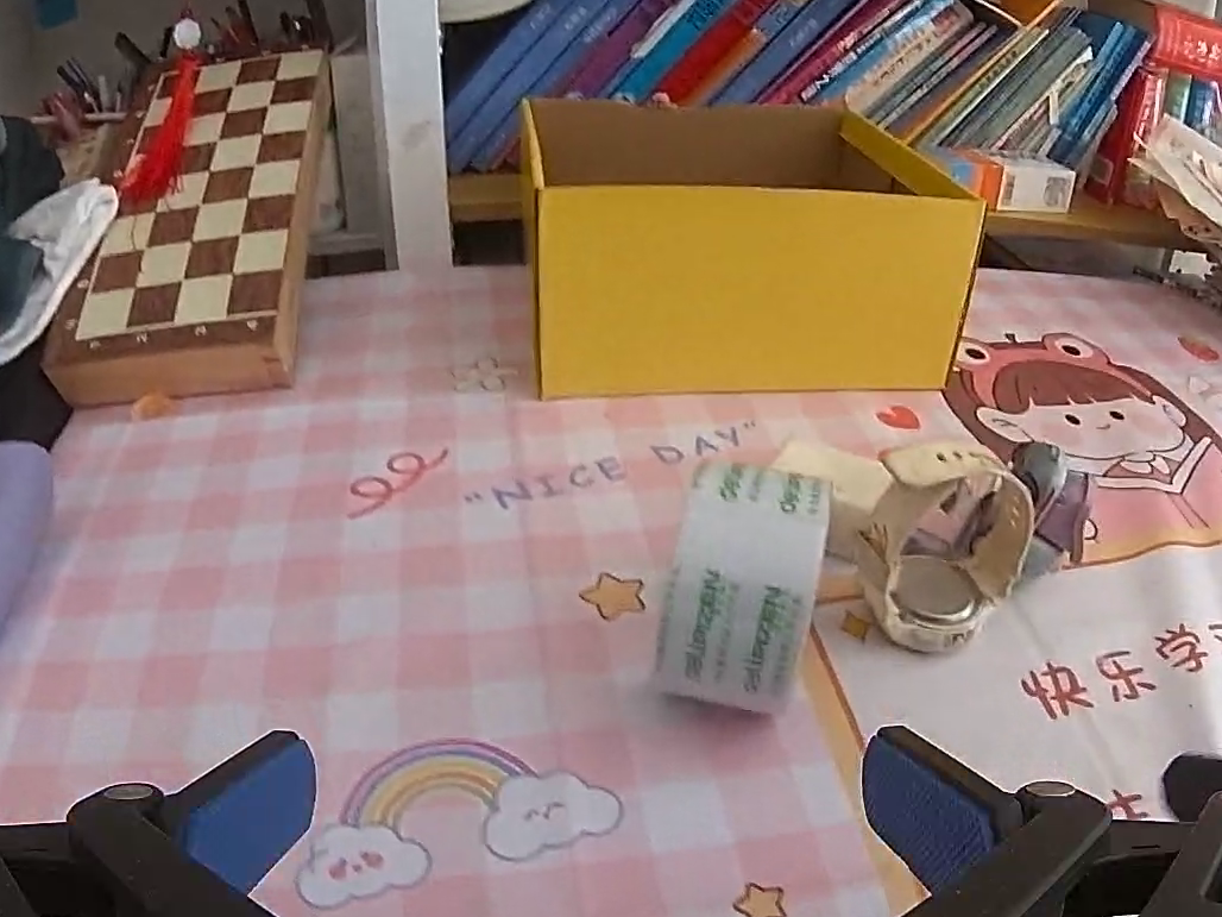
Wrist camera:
If the tape roll were used as a stand-in for the size of the box located at (724, 247), would that overestimate or underestimate the size of the box located at (724, 247)? underestimate
The chessboard located at (183, 301) should sit in the middle of the final image. Trimming is not allowed, only adding canvas: which side, left or right? left
Scanning the photo from its right edge to its left, does the centre come before or after the chessboard located at (183, 301)? before
If told to leave out the narrower object, which of the box located at (724, 247) or the tape roll would you keep? the box
